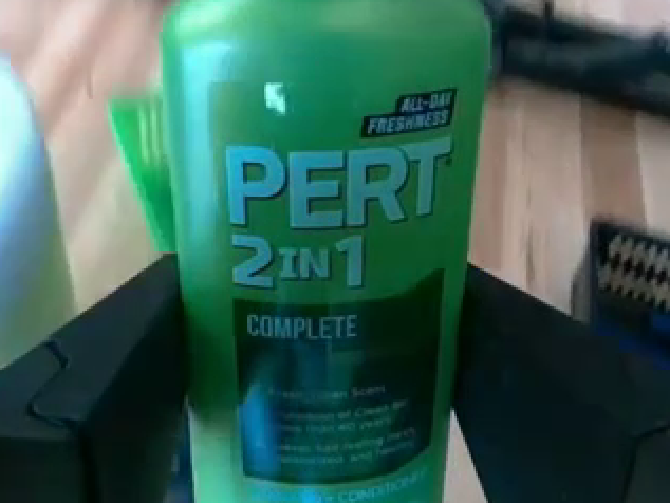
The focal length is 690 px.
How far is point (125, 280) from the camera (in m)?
0.397
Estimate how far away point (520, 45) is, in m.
0.528
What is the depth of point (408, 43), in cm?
7.2
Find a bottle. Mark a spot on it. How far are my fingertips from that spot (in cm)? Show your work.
Where the fingertips would meet: pixel (314, 301), depth: about 11.0 cm
Bottle: pixel (328, 47), depth: about 7.1 cm
Forward = object depth - fingertip depth = 7.1 - 11.0 = -3.9 cm
Right of the fingertips: about -0.2 cm
Down from the fingertips: about -3.3 cm
Total distance = sqrt(forward^2 + right^2 + down^2) = sqrt((-3.9)^2 + (-0.2)^2 + (-3.3)^2) = 5.1 cm
